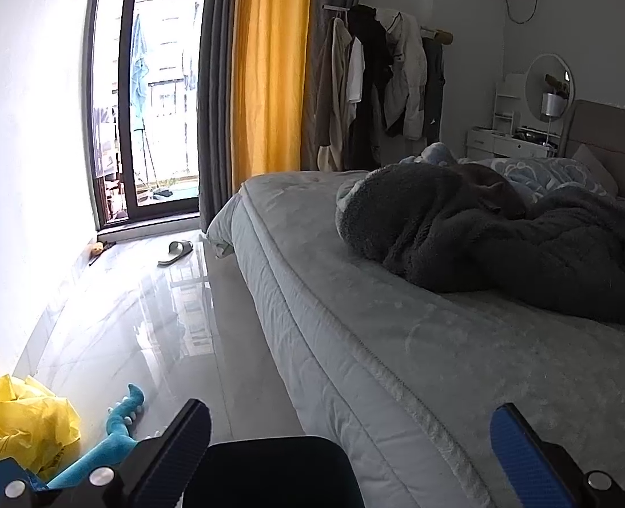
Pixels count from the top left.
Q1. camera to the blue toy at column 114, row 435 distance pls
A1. 66.4 cm

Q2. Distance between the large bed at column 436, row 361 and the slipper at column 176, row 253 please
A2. 164.3 cm

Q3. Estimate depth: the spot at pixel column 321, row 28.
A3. 172.7 cm

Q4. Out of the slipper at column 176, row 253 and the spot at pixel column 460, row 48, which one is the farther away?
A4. the spot at pixel column 460, row 48

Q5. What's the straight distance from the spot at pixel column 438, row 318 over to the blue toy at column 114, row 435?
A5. 76.9 cm

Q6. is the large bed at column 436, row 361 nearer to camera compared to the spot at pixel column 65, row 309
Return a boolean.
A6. true

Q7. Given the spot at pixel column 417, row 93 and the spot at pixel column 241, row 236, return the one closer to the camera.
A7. the spot at pixel column 241, row 236

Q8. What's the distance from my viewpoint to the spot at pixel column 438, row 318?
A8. 41.4 cm

